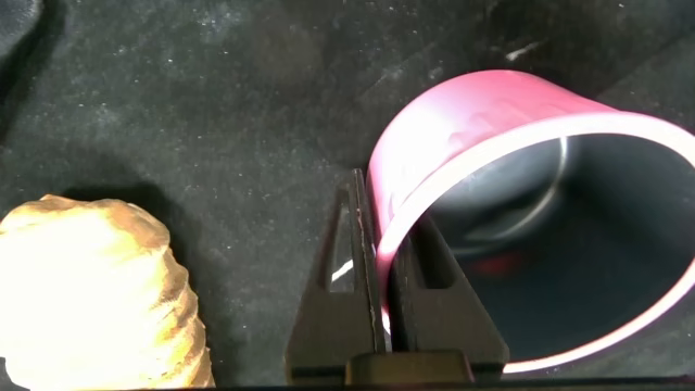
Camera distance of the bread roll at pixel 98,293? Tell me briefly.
About 108 millimetres.
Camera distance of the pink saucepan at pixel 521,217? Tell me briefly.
About 116 millimetres.
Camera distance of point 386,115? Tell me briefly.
About 118 millimetres.
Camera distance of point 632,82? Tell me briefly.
About 120 millimetres.
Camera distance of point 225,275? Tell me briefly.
About 144 millimetres.
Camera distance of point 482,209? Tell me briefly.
About 116 millimetres.
